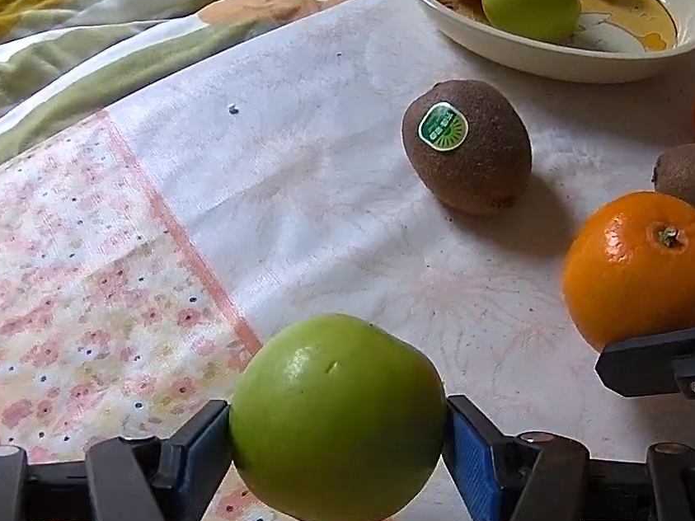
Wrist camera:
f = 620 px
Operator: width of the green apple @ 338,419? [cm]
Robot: 4.8 centimeters
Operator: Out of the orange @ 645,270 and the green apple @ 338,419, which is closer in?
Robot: the green apple
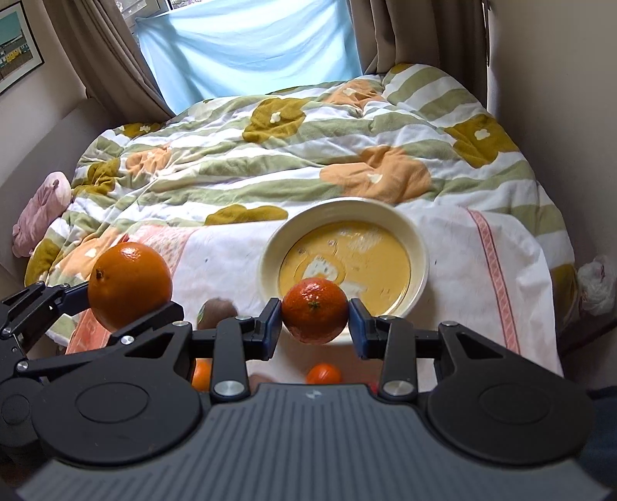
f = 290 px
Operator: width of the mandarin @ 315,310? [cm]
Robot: 3.3 centimeters
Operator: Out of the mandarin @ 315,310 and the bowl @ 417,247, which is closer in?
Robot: the mandarin
